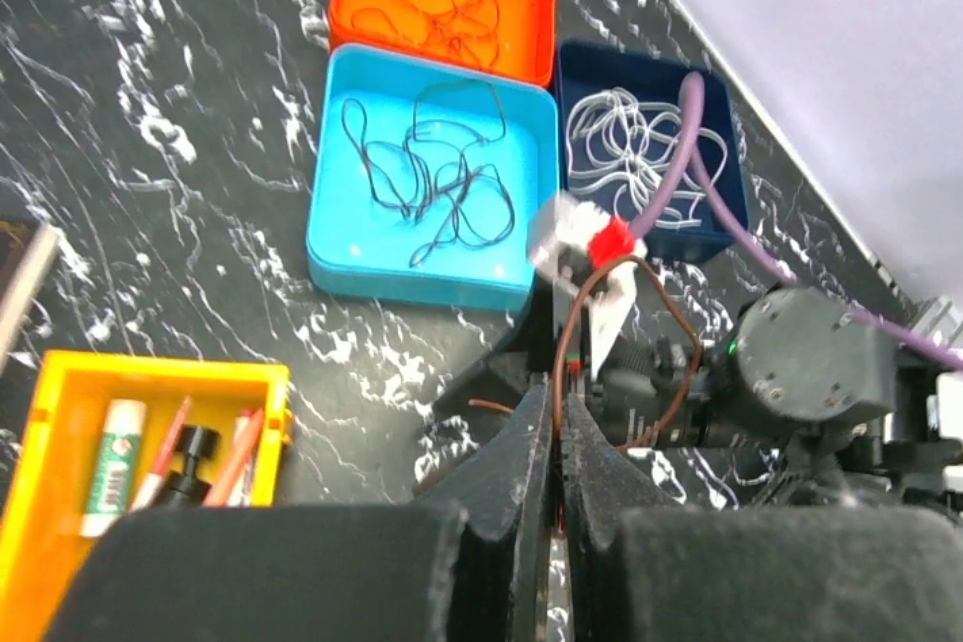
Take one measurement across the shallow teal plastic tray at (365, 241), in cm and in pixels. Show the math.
True size ≈ 19.6 cm
Edges: (420, 302), (450, 67)
Apparent size = √((450 − 420)² + (302 − 67)²) = 237 px
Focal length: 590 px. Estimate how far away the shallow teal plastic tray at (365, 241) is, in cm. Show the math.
Depth = focal length × true size / apparent size = 590 × 19.6 / 237 = 48.8 cm
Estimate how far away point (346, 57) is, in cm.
45.2
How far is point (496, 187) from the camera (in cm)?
52.0
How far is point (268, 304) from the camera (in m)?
0.428
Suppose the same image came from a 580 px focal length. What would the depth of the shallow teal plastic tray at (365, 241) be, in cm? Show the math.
Depth = focal length × true size / apparent size = 580 × 19.6 / 237 = 48.0 cm
